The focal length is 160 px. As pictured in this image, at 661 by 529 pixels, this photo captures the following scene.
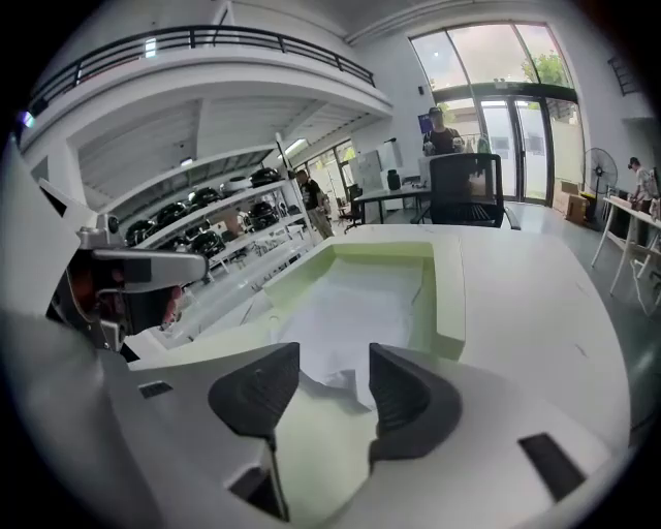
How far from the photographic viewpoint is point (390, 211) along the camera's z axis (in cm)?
443.3

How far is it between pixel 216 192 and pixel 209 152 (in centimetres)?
242.4

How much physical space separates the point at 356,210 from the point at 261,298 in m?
4.116

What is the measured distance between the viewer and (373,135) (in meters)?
3.762

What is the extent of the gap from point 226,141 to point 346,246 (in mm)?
4072

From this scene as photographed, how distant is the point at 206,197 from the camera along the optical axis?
1.258m

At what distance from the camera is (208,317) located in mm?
1333

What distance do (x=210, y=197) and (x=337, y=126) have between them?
15.474 feet

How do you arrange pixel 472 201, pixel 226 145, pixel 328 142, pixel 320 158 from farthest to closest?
pixel 320 158 → pixel 328 142 → pixel 226 145 → pixel 472 201

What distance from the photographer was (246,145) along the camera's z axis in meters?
2.997

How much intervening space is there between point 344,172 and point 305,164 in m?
1.889

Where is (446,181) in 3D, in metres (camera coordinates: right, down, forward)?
(0.796, -0.629, 0.911)

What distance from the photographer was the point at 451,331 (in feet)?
0.406

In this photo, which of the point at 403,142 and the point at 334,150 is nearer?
the point at 403,142

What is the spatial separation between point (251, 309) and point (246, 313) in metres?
0.016

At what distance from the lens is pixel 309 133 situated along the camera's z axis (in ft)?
12.778

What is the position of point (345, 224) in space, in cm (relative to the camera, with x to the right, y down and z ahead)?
(30.3, -143.6, 505.7)

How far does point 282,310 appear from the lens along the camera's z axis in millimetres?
314

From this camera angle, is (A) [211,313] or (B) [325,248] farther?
(A) [211,313]

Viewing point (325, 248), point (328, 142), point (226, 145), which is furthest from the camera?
point (328, 142)

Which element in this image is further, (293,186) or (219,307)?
(293,186)

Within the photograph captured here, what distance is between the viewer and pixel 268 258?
84.53 inches

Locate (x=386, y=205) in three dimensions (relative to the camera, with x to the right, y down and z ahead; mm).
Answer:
(1534, -1924, 4466)
